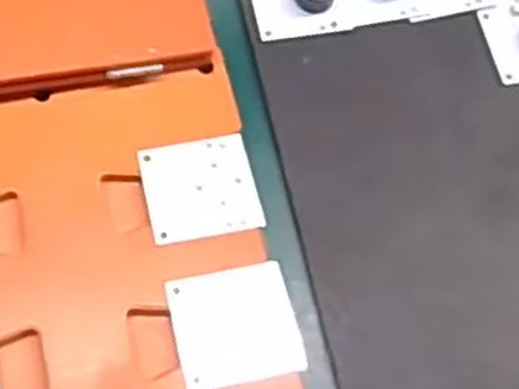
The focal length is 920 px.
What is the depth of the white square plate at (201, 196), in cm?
39.8
